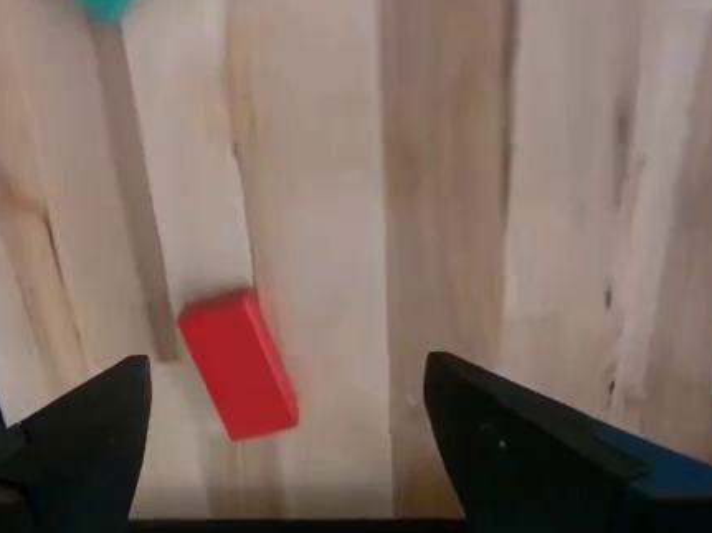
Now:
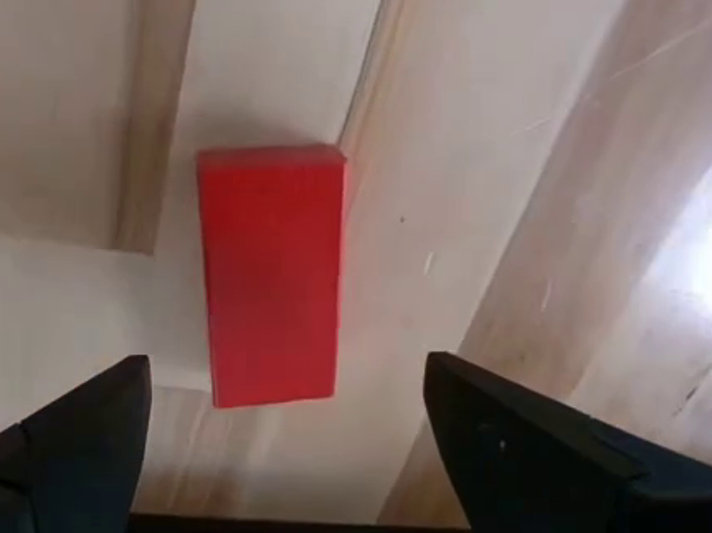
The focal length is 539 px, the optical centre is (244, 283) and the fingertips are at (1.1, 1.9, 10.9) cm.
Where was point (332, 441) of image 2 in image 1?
[332, 458]
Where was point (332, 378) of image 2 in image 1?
[292, 415]
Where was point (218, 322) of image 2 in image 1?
[214, 392]
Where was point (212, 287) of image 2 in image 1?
[203, 374]
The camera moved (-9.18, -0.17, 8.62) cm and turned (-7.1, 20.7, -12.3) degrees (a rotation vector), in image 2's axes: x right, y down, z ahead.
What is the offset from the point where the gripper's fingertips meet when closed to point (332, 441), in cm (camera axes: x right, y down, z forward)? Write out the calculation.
Same point in image 1: (332, 458)
Lens distortion: small
Corrected for the turn = (332, 458) rotated by (7.1, -20.7, 12.3) degrees = (105, 382)
Disparity in x = 105 - 332 = -227 px
Pixels from centre = 105 - 244 = -139 px
Depth = (focal length * move right - pixels from centre * move ahead) / disparity = (539 * (-9.18) - (-139) * 8.62) / (-227) = (-4948.02 - (-1198.18)) / (-227) = -3749.84 / (-227) = 16.5 cm
Right of the camera = (x - centre x) * depth / focal length = (332 - 244) * 16.5 / 539 = 2.7 cm
Down from the camera = (y - centre y) * depth / focal length = (441 - 283) * 16.5 / 539 = 4.8 cm
From the fingertips = (right, down, depth) - fingertips = (2.7, 4.8, 16.5) - (1.1, 1.9, 10.9) = (1.6, 2.9, 5.6) cm
Between the fingers? no
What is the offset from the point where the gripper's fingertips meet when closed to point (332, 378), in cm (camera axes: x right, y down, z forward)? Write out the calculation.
Same point in image 1: (292, 415)
Lens distortion: small
Corrected for the turn = (292, 415) rotated by (7.1, -20.7, 12.3) degrees = (73, 336)
Disparity in x = 73 - 332 = -259 px
Pixels from centre = 73 - 244 = -171 px
Depth = (focal length * move right - pixels from centre * move ahead) / disparity = (539 * (-9.18) - (-171) * 8.62) / (-259) = (-4948.02 - (-1474.02)) / (-259) = -3474 / (-259) = 13.4 cm
Right of the camera = (x - centre x) * depth / focal length = (332 - 244) * 13.4 / 539 = 2.2 cm
Down from the camera = (y - centre y) * depth / focal length = (378 - 283) * 13.4 / 539 = 2.4 cm
From the fingertips = (right, down, depth) - fingertips = (2.2, 2.4, 13.4) - (1.1, 1.9, 10.9) = (1.1, 0.5, 2.5) cm
Between the fingers? no
